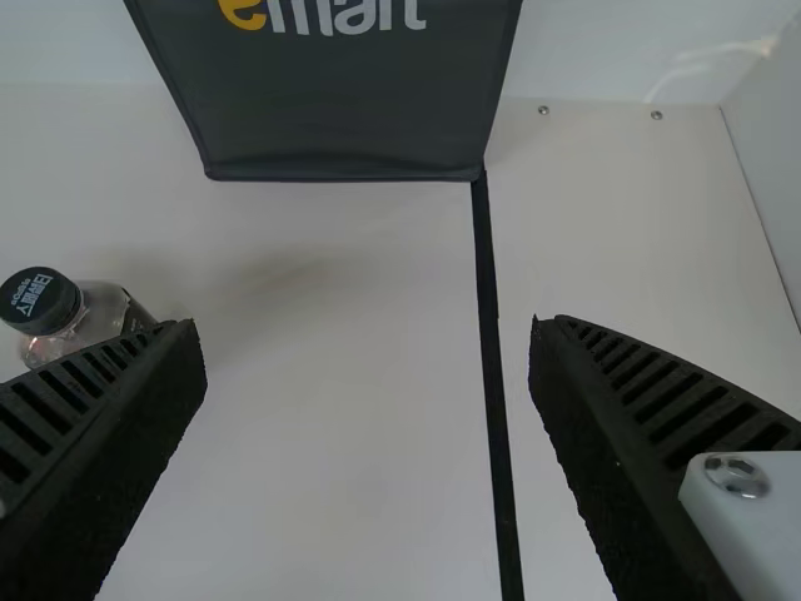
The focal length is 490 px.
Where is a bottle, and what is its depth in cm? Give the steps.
Pixel: (63, 316)
Opposite edges: (11, 325), (119, 286)
Size in pixels = √((119 − 11)² + (325 − 286)²) = 115 px
True size ≈ 7.1 cm
Depth = focal length × true size ÷ size in pixels = 490 × 7.1 ÷ 115 = 30.3 cm
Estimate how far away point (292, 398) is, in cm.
42.9
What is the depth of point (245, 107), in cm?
43.6
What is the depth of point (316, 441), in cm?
41.5
